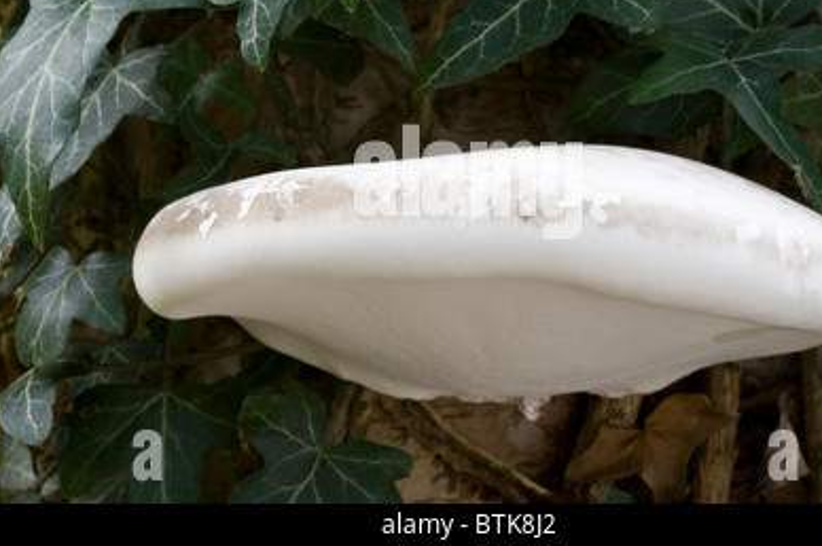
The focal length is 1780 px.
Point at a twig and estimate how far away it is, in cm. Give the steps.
Pixel: (465, 453)
Edges: (382, 398), (560, 500)
Apparent span = √((560 − 382)² + (500 − 398)²) = 205 px
Physical span ≈ 5.2 cm
Depth = focal length × physical span ÷ apparent span = 1780 × 5.2 ÷ 205 = 45.2 cm
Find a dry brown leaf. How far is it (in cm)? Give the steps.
Pixel: (651, 447)
Edges: (573, 481), (736, 415)
Apparent span = √((736 − 573)² + (481 − 415)²) = 176 px
Physical span ≈ 4.4 cm
Depth = focal length × physical span ÷ apparent span = 1780 × 4.4 ÷ 176 = 44.5 cm
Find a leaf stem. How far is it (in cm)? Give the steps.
Pixel: (183, 358)
Edges: (94, 371), (265, 348)
Apparent span = √((265 − 94)² + (371 − 348)²) = 173 px
Physical span ≈ 4.4 cm
Depth = focal length × physical span ÷ apparent span = 1780 × 4.4 ÷ 173 = 45.3 cm
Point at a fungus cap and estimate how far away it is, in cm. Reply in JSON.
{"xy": [509, 267], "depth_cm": 31.8}
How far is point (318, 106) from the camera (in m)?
0.45
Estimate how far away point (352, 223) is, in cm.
32.1
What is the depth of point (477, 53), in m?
0.39
